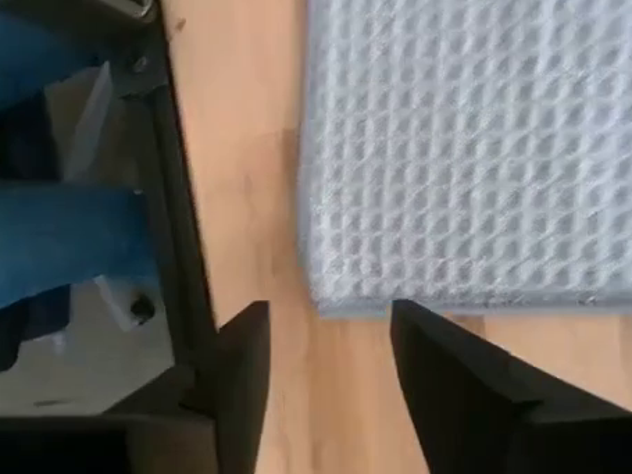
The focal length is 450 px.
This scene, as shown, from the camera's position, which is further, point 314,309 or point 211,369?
point 314,309

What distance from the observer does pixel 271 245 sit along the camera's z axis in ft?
0.516

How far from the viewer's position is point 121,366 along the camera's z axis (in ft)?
3.743

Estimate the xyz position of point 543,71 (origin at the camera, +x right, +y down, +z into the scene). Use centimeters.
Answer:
(6.4, -4.6, 13.0)

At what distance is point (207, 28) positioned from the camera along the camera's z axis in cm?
15.8

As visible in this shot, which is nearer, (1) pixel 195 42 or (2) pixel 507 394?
(2) pixel 507 394

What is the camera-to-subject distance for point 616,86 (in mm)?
126

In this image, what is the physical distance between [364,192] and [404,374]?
6.6 cm

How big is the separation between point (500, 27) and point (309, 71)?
0.190 feet

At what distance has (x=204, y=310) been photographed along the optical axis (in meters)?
0.167

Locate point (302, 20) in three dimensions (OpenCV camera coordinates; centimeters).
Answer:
(-0.5, -7.1, 14.8)

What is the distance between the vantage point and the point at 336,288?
0.151 metres

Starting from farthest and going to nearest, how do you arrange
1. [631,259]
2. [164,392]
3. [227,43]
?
1. [227,43]
2. [631,259]
3. [164,392]

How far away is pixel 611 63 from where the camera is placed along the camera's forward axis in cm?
12.6

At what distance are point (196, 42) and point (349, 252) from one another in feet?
0.304

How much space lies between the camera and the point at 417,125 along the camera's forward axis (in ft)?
0.463

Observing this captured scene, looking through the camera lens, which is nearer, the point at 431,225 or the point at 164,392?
the point at 164,392

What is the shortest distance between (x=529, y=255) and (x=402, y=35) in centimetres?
7.5

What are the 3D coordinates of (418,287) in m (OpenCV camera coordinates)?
(0.032, 0.016, 0.144)

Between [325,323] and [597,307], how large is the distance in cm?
7.9

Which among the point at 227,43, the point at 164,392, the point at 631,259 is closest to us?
the point at 164,392

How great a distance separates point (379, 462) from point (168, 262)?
10.4cm

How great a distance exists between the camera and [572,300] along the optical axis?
128mm
